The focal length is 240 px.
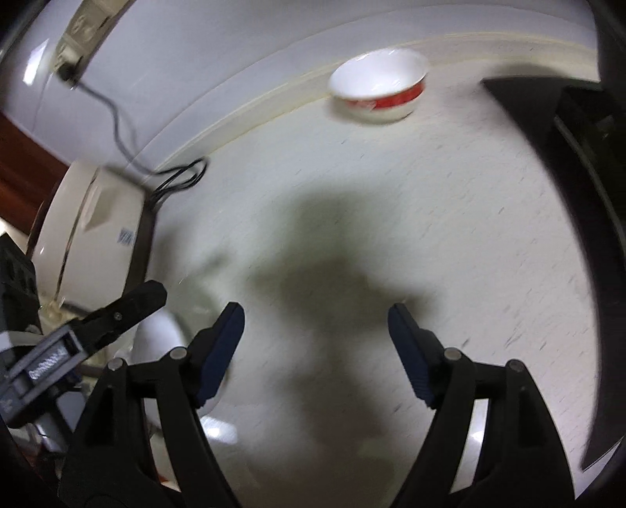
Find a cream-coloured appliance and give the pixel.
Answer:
[93, 234]

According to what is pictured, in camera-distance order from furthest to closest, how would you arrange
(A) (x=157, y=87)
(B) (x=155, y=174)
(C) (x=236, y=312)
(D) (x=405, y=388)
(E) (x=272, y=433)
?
(B) (x=155, y=174) → (A) (x=157, y=87) → (E) (x=272, y=433) → (D) (x=405, y=388) → (C) (x=236, y=312)

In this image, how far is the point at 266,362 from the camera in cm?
19.5

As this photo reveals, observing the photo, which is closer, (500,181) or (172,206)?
(500,181)

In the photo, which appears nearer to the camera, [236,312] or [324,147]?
[236,312]

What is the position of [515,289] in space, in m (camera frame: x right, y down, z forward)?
(0.153, 0.031, 0.133)

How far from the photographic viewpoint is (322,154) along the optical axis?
0.851 feet

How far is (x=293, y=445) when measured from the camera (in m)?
0.15

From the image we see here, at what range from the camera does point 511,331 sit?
12.5 centimetres

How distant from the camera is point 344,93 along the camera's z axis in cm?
21.2

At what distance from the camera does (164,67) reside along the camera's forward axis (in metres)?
0.22

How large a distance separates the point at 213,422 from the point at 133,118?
46.5 cm

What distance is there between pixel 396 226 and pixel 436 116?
14.9 cm

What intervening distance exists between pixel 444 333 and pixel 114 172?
23.77 inches

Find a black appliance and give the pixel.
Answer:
[567, 195]

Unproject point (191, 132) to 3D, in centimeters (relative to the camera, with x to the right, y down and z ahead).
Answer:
(-20.7, -19.8, 33.9)

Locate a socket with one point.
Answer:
[74, 42]

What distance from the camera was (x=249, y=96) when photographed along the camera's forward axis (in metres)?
0.30

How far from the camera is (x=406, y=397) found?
0.14m

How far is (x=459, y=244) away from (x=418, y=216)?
0.04 meters

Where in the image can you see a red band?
[399, 98]
